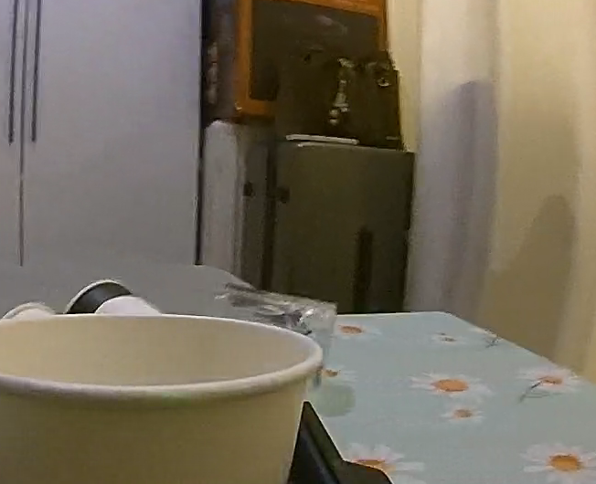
### Estimate the distance from the camera to the point at (303, 18).
about 1.37 m

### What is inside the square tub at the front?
The tub at the front is round, not square, and its contents can't be seen from this angle.

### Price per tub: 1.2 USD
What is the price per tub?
The price per tub is 1.2 USD.

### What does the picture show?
A pale round tub stands close to the camera on a table with a flowery cover, with cabinets, a dark bag and curtains behind it.

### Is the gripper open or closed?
I can't tell, because too little of the gripper is clearly visible.

